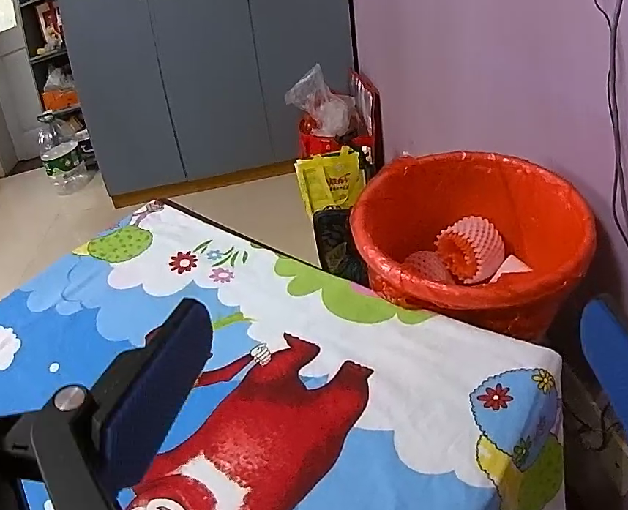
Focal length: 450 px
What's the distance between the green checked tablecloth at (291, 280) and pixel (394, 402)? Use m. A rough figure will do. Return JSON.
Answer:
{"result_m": null}
Point to a cartoon tablecloth. Return JSON.
Answer:
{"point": [326, 427]}
